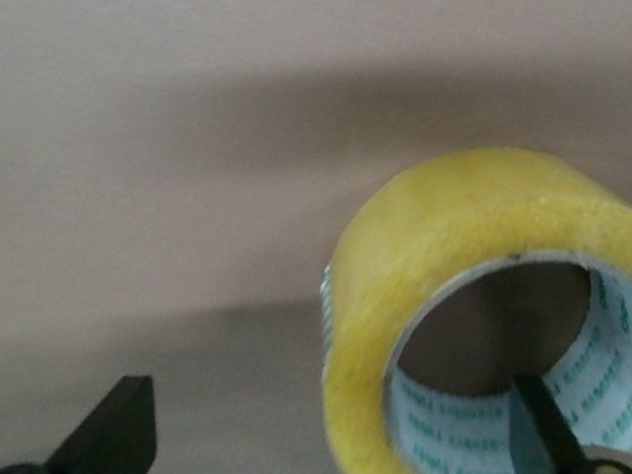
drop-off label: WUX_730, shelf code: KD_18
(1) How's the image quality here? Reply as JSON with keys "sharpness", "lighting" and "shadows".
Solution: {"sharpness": "somewhat blurry", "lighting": "dim", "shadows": "soft"}
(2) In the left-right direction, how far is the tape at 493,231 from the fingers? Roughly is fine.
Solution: 4 centimeters to the right
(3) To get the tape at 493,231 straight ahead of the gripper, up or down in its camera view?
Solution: up
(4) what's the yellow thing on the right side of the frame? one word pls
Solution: Tape
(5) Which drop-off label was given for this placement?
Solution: The drop-off label is WUX_730.
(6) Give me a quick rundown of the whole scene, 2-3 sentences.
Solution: A roll of yellowish tape sits on a plain brownish surface, with its right edge cut off by the frame. The inside of its core is pale with green printing. Two dark gripper fingers poke in from the bottom edge, and the rest of the surface looks empty apart from soft shadows.
